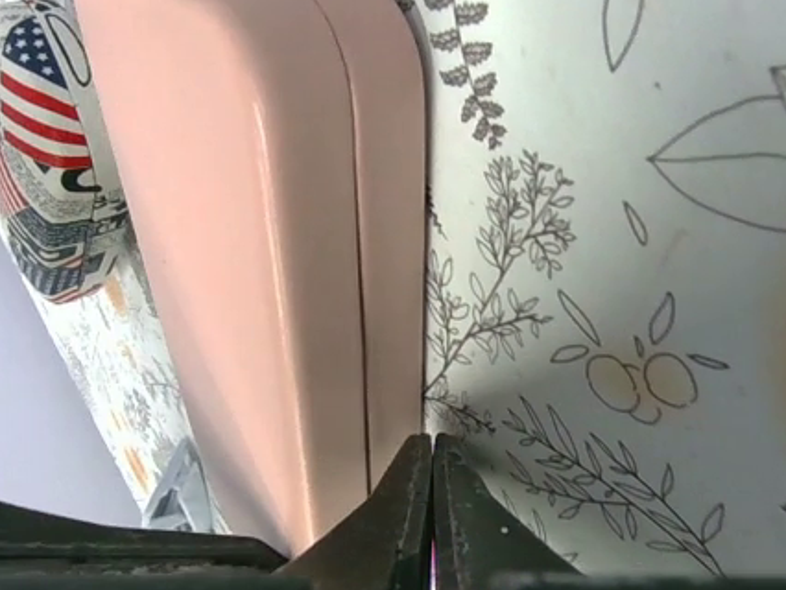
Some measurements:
Would you say the flag case at (41, 133) is left or right of the gripper? Reply in plain English.
=> To reach the flag case at (41, 133), the hand has to go left.
gripper pushed 4 centimetres where it points... still short of the flag case at (41, 133)?
=> yes
